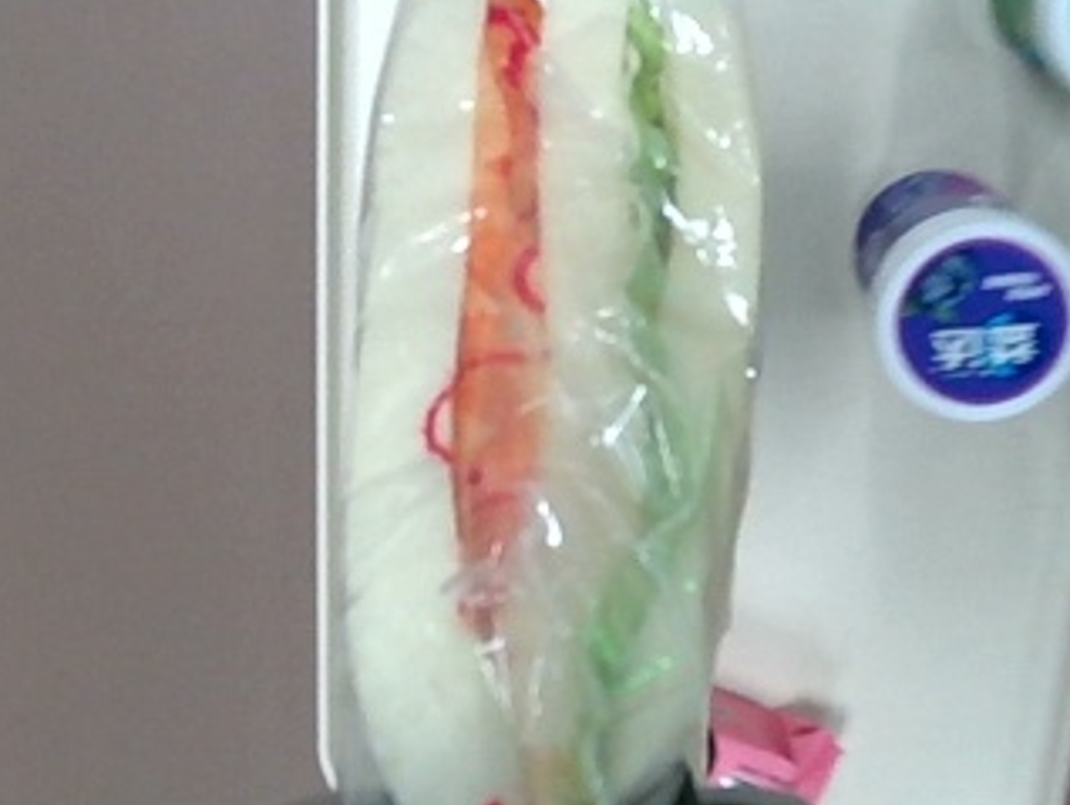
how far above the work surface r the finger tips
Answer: I'd estimate 0.275 metres.
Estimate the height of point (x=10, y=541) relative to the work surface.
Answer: It's 0.000 metres up.
